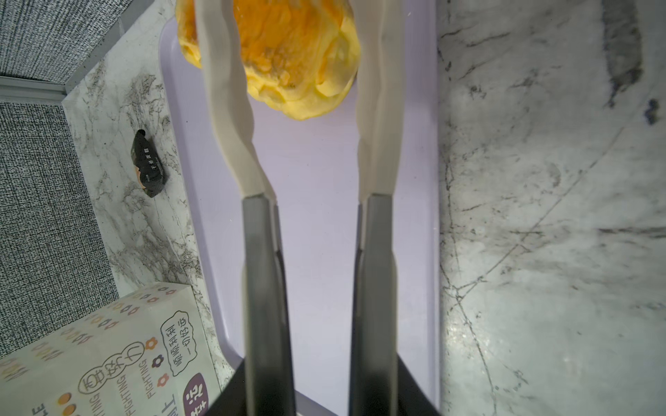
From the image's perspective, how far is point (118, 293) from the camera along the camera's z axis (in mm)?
592

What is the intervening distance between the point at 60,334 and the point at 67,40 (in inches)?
17.06

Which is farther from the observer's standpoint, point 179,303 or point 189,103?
point 179,303

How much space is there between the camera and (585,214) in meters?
0.109

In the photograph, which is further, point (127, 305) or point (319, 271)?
point (127, 305)

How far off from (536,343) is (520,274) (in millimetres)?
39

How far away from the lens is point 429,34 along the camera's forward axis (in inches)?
4.87

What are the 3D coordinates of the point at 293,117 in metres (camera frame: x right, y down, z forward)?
(-0.018, -0.048, 0.144)

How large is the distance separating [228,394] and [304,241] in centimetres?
14.0

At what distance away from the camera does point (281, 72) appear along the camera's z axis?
0.417 ft

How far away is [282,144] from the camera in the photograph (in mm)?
192

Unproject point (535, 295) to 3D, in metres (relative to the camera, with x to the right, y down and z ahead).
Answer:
(0.115, 0.048, 0.126)

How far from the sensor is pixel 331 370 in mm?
219

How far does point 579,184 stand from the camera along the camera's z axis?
108 millimetres

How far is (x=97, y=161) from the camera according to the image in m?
0.465

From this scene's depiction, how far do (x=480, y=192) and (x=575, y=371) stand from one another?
0.101m

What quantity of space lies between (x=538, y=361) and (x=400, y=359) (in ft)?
0.411

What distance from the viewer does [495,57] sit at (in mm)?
114

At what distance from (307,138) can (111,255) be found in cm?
64.5

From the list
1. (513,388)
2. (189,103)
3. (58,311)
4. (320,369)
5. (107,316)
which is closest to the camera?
(513,388)

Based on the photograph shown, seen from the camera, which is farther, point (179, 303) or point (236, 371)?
point (179, 303)

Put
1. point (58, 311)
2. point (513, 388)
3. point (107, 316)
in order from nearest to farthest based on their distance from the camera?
point (513, 388)
point (107, 316)
point (58, 311)

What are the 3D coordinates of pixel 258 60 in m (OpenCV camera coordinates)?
(-0.036, -0.073, 0.131)
